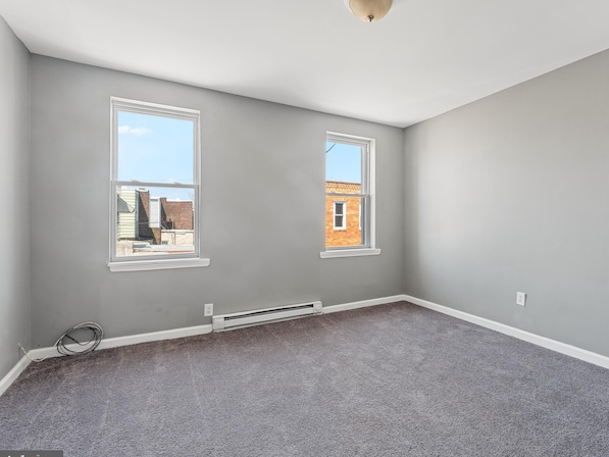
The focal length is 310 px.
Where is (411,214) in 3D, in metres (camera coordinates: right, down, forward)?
(1.52, -0.19, 4.30)

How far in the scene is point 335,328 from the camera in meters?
3.27

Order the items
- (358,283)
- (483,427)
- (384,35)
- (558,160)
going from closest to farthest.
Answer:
(483,427) → (384,35) → (558,160) → (358,283)

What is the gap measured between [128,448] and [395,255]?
3.63 meters

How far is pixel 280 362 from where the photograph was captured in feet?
8.20

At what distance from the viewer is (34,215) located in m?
2.55

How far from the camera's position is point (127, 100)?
9.33 feet

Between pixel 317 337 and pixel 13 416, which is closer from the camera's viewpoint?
pixel 13 416

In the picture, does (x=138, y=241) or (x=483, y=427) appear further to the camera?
(x=138, y=241)

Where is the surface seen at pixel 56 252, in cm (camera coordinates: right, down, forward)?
(-209, 20, 262)

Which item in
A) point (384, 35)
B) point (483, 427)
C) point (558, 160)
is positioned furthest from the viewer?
point (558, 160)

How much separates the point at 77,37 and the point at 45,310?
218cm

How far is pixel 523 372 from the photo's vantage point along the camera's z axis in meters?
2.29

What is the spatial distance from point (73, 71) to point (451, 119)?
12.8 feet

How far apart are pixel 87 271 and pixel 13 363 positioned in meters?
0.79

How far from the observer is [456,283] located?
12.0ft

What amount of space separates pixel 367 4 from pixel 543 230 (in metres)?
2.48

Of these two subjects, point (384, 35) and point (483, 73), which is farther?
point (483, 73)

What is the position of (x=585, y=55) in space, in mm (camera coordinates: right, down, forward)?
(2285, -1405, 2453)

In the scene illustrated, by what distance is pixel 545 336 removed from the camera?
277 cm

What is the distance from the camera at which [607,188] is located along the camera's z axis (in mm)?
2382

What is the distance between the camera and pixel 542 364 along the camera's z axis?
7.93 ft

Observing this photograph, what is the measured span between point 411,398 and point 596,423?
101 cm
